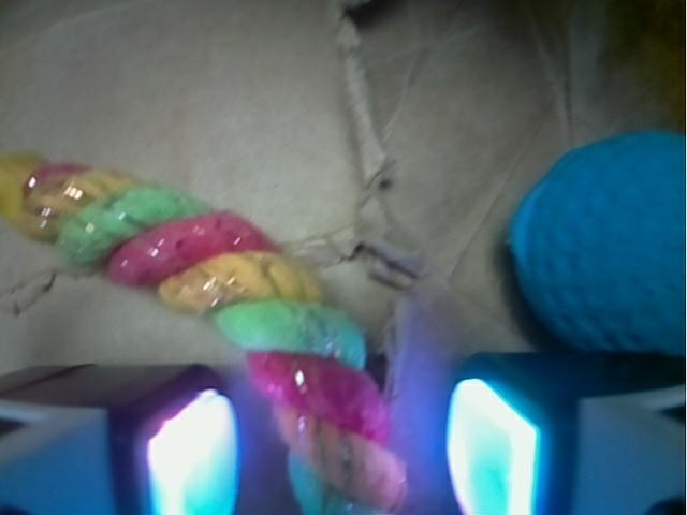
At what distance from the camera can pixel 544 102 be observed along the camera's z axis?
7.3 centimetres

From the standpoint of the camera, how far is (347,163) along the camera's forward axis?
7.1cm

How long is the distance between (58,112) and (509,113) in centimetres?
9.4

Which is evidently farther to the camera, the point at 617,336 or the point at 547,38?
the point at 547,38

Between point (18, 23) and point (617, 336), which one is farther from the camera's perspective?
point (18, 23)

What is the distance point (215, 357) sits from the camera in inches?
2.54

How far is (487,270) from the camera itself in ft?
0.227

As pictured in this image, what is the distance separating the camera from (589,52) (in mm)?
69

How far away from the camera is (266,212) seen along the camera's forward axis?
0.068m

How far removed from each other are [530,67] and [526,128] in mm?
14

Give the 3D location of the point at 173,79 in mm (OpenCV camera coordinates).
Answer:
(-32, -38, 71)

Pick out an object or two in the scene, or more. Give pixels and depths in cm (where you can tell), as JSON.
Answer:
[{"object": "multicolored rope", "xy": [216, 263]}, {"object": "teal ball", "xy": [607, 241], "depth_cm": 4.9}]

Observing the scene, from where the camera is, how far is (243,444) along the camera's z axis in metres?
0.063

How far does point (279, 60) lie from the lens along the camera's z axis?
72 millimetres

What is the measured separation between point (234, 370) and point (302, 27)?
7.2cm

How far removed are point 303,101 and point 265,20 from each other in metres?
0.021

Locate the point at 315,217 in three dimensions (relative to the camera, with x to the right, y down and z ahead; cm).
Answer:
(-0.2, -0.9, 6.9)

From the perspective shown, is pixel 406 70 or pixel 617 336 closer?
pixel 617 336
